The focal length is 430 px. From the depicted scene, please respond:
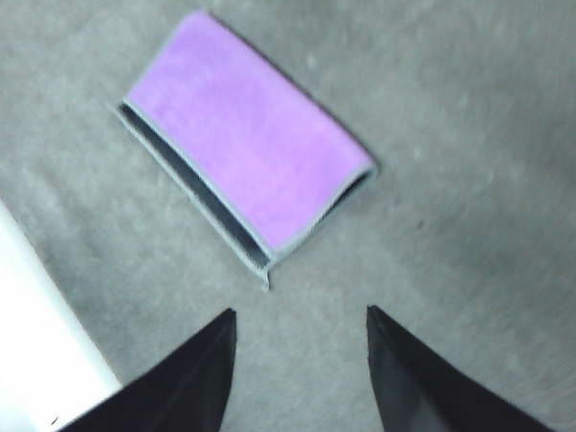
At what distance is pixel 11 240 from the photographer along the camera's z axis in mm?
421

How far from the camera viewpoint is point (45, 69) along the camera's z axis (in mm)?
459

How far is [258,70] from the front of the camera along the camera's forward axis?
36.4cm

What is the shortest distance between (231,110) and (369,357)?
0.290 m

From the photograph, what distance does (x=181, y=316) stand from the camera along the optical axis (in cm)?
35.0

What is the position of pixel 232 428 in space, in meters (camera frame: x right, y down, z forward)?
(-0.040, 0.154, 0.318)

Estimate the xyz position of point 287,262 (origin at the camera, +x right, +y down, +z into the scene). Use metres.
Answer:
(-0.001, 0.036, 0.335)

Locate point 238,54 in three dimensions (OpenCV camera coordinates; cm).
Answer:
(-4.1, -13.7, 37.2)

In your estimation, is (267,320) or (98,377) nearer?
(267,320)

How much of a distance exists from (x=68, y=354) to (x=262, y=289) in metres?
0.181

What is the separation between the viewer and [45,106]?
1.465ft

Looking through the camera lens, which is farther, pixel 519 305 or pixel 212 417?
pixel 519 305

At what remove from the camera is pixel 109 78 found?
0.430 meters

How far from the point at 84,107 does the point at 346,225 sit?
286mm

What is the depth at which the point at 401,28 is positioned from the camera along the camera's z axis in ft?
1.149

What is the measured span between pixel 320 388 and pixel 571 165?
0.229m

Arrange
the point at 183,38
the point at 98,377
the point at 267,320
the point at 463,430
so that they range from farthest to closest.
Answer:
the point at 183,38
the point at 98,377
the point at 267,320
the point at 463,430

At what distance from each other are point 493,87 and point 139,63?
31.5 cm

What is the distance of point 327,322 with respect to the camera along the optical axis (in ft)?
1.033

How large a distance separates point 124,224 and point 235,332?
11.77 inches

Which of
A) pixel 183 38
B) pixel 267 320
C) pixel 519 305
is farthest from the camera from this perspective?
pixel 183 38

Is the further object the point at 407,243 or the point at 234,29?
the point at 234,29

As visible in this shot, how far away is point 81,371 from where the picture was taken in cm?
36.6
